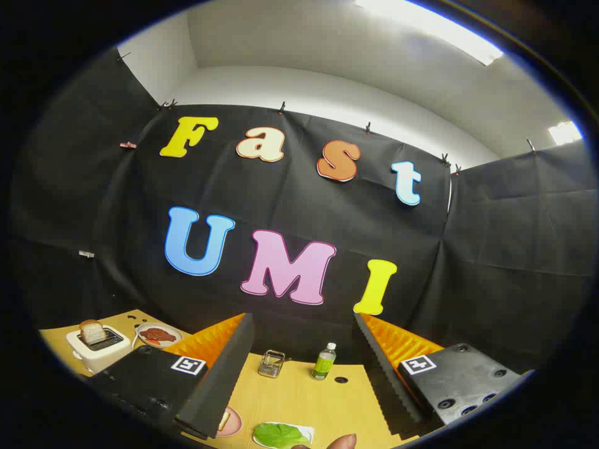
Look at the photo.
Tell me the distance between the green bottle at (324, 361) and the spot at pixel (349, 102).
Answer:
Around 1.612 meters, point to point.
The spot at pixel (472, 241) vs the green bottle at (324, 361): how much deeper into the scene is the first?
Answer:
The spot at pixel (472, 241) is farther by 0.178 meters.
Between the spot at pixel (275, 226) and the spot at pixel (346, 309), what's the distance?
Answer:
Around 0.520 meters, point to point.
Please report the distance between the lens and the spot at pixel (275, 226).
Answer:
Roughly 0.855 meters from the viewpoint.
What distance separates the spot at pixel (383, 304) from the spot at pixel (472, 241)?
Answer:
I'd say 0.571 meters.
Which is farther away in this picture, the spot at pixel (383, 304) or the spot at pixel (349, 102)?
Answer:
Farther: the spot at pixel (349, 102)
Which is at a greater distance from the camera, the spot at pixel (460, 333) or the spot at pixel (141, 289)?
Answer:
It would be the spot at pixel (141, 289).
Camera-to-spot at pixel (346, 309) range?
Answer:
0.809 meters from the camera.
